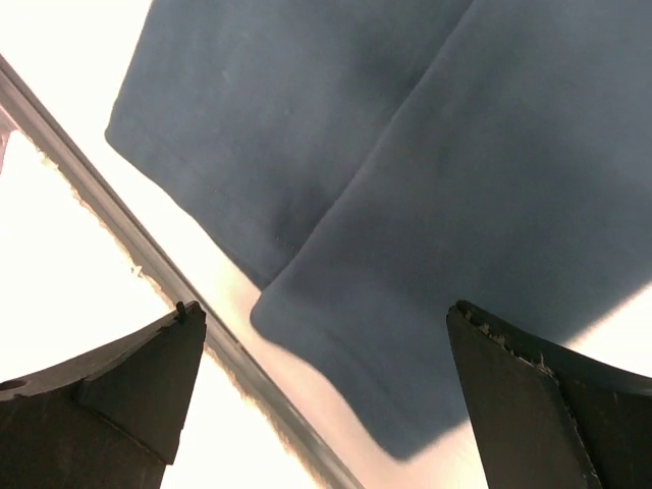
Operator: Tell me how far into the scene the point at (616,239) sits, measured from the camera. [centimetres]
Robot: 13.0
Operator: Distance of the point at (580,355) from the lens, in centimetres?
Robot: 9.2
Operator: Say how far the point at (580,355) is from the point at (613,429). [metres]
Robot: 0.032
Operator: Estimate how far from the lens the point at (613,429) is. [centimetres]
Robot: 6.3
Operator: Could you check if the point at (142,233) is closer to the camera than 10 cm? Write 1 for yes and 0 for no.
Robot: 0
